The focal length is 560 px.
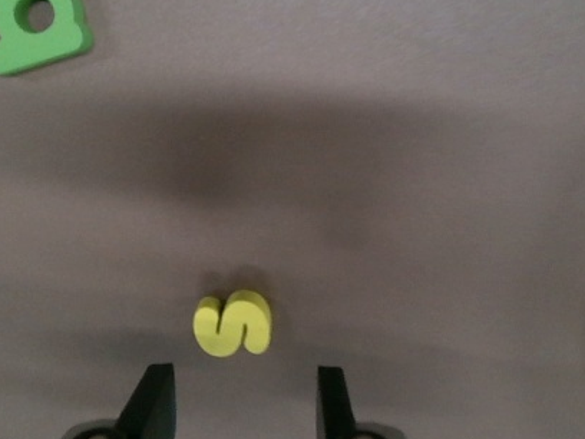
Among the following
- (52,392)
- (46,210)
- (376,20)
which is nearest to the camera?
(376,20)

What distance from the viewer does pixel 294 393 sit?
0.197 meters

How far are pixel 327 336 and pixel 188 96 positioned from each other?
91mm

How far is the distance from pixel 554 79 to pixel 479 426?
120 mm

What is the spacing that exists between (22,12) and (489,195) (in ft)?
0.492

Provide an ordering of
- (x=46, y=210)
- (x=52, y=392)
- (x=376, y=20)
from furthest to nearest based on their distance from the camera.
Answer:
(x=52, y=392) > (x=46, y=210) > (x=376, y=20)

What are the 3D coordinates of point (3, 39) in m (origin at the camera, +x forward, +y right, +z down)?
(0.155, -0.083, -0.052)

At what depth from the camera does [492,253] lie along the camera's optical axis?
0.178 meters

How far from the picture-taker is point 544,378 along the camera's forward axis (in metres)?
0.191

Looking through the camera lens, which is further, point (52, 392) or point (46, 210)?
point (52, 392)

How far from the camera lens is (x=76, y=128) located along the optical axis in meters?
0.170

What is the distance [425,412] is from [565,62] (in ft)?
0.406

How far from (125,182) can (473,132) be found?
109 mm

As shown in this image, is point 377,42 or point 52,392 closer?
point 377,42

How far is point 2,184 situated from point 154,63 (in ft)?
0.211

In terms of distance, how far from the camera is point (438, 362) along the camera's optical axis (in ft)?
0.627

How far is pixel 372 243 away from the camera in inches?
7.04

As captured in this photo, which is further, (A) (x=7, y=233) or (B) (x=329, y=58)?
(A) (x=7, y=233)

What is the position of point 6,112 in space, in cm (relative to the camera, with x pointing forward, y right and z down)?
(16.9, -8.9, -3.3)

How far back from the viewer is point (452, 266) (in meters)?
0.180

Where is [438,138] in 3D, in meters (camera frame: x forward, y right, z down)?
(0.168, 0.044, -0.025)

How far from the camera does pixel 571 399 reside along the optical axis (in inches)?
7.61

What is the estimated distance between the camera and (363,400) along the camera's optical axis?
197mm
